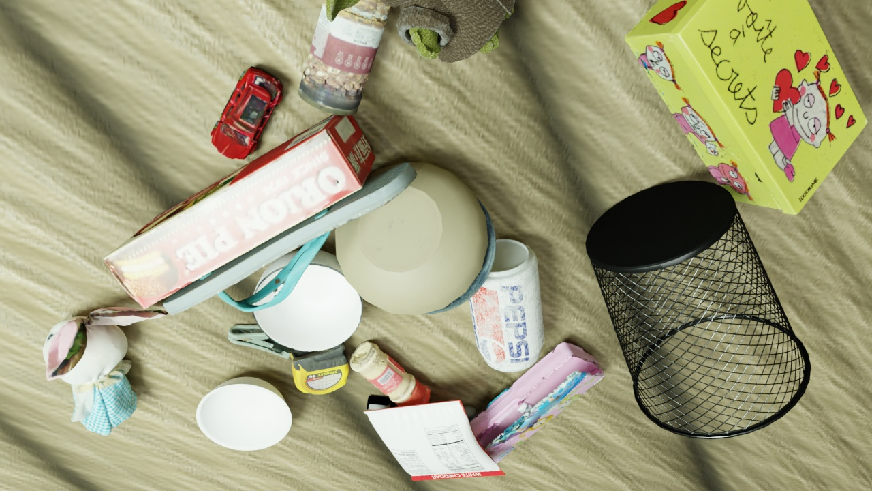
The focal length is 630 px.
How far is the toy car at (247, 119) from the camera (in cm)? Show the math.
Opposite edges: (268, 73), (224, 156)
Actual size ≈ 8.7 cm
Apparent size = √((268 − 224)² + (156 − 73)²) = 94 px
Distance from the camera = focal length × actual size ÷ apparent size = 630 × 8.7 ÷ 94 = 58.3 cm
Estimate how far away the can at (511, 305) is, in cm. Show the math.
Opposite edges: (499, 239), (512, 372)
Actual size ≈ 14.7 cm
Apparent size = √((512 − 499)² + (372 − 239)²) = 134 px
Distance from the camera = focal length × actual size ÷ apparent size = 630 × 14.7 ÷ 134 = 69.1 cm
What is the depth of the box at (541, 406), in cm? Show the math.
Opposite edges: (479, 444), (589, 354)
Actual size ≈ 18.0 cm
Apparent size = √((589 − 479)² + (444 − 354)²) = 142 px
Distance from the camera = focal length × actual size ÷ apparent size = 630 × 18.0 ÷ 142 = 79.9 cm
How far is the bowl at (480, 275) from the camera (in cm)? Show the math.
Opposite edges: (482, 202), (433, 314)
Actual size ≈ 12.6 cm
Apparent size = √((482 − 433)² + (314 − 202)²) = 122 px
Distance from the camera = focal length × actual size ÷ apparent size = 630 × 12.6 ÷ 122 = 65.1 cm
